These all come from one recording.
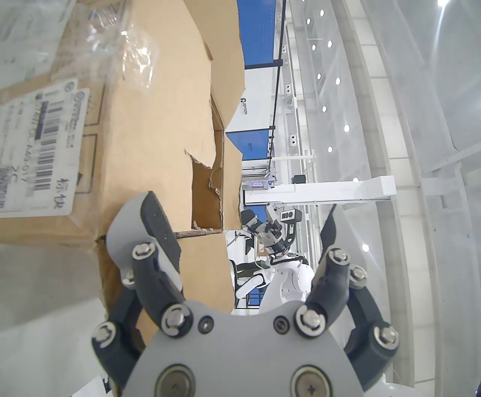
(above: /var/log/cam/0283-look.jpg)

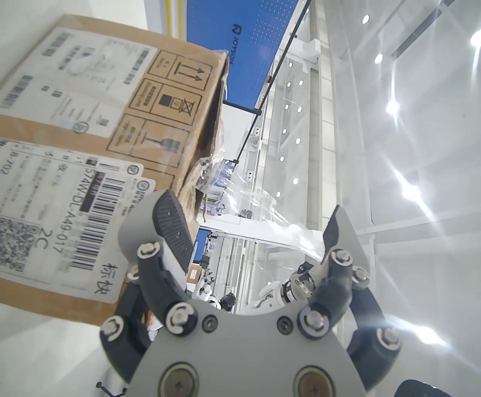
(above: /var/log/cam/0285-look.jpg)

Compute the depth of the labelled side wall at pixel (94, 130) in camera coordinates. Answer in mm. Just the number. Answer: 112
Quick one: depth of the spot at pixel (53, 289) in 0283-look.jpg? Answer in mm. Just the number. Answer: 191
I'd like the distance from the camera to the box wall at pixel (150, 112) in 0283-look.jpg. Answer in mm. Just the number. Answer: 123
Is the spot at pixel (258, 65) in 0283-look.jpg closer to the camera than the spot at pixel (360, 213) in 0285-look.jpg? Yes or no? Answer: Yes
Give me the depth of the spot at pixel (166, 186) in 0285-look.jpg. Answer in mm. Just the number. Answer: 115
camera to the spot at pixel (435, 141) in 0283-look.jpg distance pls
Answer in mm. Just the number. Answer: 3547
